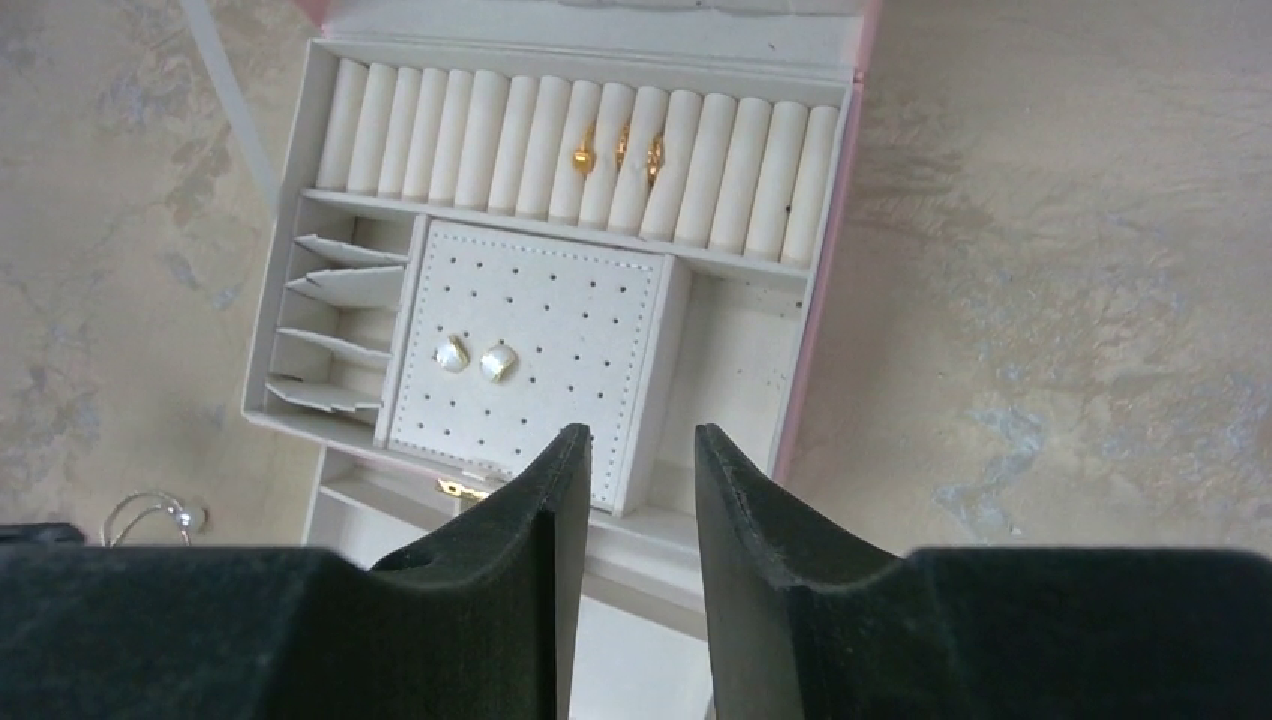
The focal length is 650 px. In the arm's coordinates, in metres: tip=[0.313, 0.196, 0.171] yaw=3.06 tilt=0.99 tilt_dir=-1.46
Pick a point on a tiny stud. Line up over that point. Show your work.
Tiny stud: at (447, 353)
Where the gripper would land: (742, 426)
Offset right in the picture: about -0.104 m
Offset up in the picture: about 0.030 m
Picture right, in the arm's axes = (cos(yaw), sin(yaw)) = (cos(3.06), sin(3.06)) = (-0.997, 0.082)
Picture up, in the arm's axes = (-sin(yaw), cos(yaw)) = (-0.082, -0.997)
Move = offset right * picture right + offset up * picture up = -0.104 * (-0.997, 0.082) + 0.030 * (-0.082, -0.997) = (0.101, -0.038) m
New position = tip + move = (0.313, 0.196) + (0.101, -0.038) = (0.414, 0.158) m
Distance to move = sqrt(0.101^2 + (-0.038)^2) = 0.108 m
Already lined up (within 0.02 m)? 0.108 >= 0.02, so no
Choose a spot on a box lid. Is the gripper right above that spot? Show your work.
Box lid: at (801, 36)
Where the gripper would land: (742, 426)
Offset right in the picture: about 0.034 m
Offset up in the picture: about 0.132 m
Picture right, in the arm's axes = (cos(yaw), sin(yaw)) = (cos(3.06), sin(3.06)) = (-0.997, 0.082)
Picture up, in the arm's axes = (-sin(yaw), cos(yaw)) = (-0.082, -0.997)
Move = offset right * picture right + offset up * picture up = 0.034 * (-0.997, 0.082) + 0.132 * (-0.082, -0.997) = (-0.045, -0.129) m
New position = tip + move = (0.313, 0.196) + (-0.045, -0.129) = (0.268, 0.067) m
Distance to move = sqrt((-0.045)^2 + (-0.129)^2) = 0.137 m
Lined up (within 0.02 m)? 0.137 >= 0.02, so no
